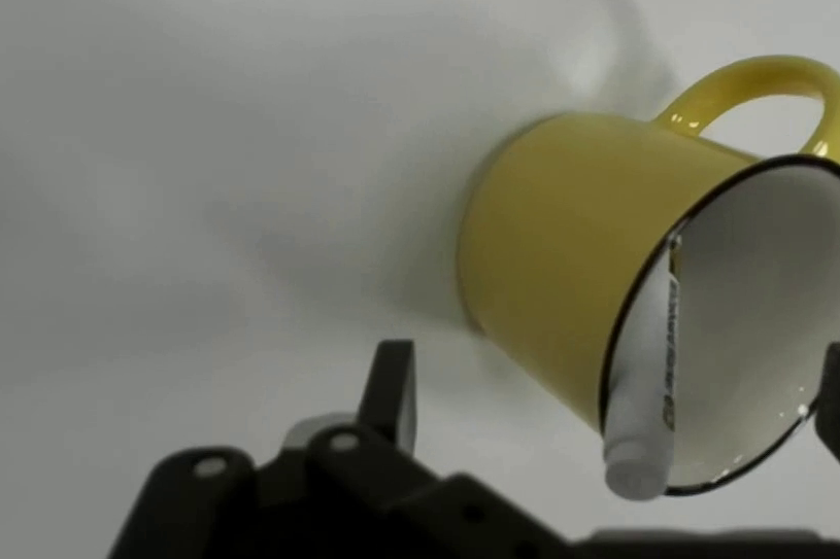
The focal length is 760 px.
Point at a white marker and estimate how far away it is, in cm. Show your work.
Location: (638, 408)
Edges: (611, 373), (674, 375)
Apparent size = sqrt((674 - 611)^2 + (375 - 373)^2) = 63 px
Actual size: about 1.4 cm
Distance = focal length * actual size / apparent size = 760 * 1.4 / 63 = 16.9 cm
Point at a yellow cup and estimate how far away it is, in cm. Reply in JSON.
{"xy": [602, 184], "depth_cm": 19.1}
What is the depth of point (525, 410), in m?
0.29
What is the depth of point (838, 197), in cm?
19.6
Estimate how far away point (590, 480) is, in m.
0.33
